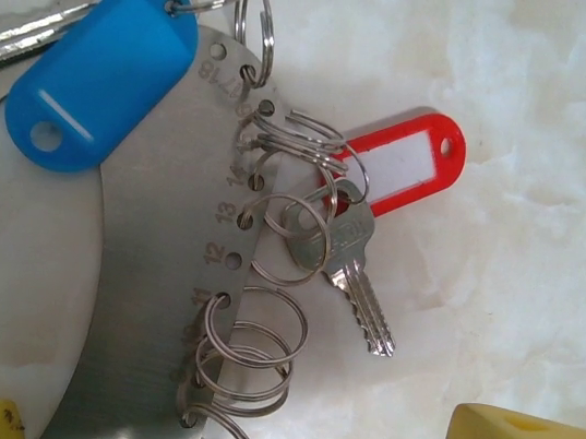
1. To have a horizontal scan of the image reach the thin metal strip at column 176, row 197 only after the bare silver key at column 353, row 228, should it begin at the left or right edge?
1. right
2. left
1
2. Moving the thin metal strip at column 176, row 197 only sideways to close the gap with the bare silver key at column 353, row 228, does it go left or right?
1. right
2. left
1
